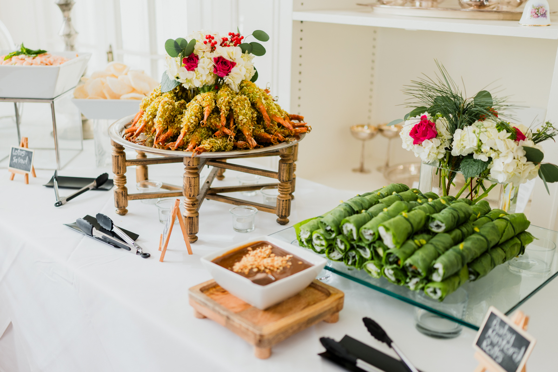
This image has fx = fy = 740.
[request] How long is the floral arrangement at (211,60) from one end to the other, in m? Roughly is fine.
[reply] 0.2 meters
[request] Actual length of the wooden serving stand at (206,187), please.
a. 0.7 meters b. 0.4 meters
[reply] b.
[request] wondering how long the white ceramic dish at (270,288) is
a. 0.2 meters b. 0.4 meters
[reply] a.
[request] Tell me the distance between the camera and the wooden footed tray at (269,318).
a. 1.2 meters b. 0.7 meters c. 2.2 meters d. 0.4 meters
[reply] a.
[request] If I drew a straight line from the wooden footed tray at (269,318) to the floral arrangement at (211,60), how long would it be?
a. 0.6 meters b. 1.2 meters c. 2.3 meters
[reply] a.
[request] Which is farther from the spot the photo was taken from, the white ceramic dish at (270,288) or the floral arrangement at (211,60)?
a. the floral arrangement b. the white ceramic dish
[reply] a.
